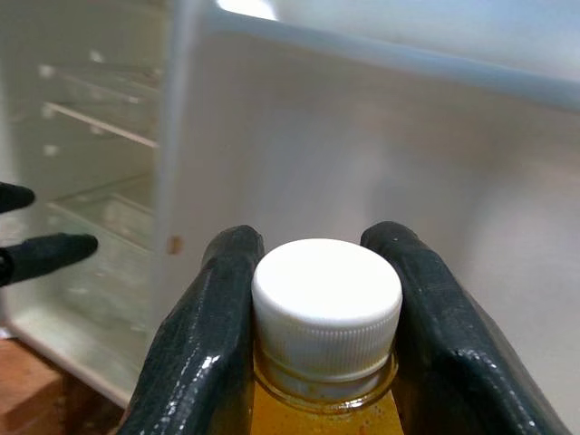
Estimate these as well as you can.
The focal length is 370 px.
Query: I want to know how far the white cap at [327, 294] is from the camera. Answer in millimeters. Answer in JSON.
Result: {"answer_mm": 63}
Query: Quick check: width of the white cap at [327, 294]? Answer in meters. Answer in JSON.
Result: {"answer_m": 0.024}
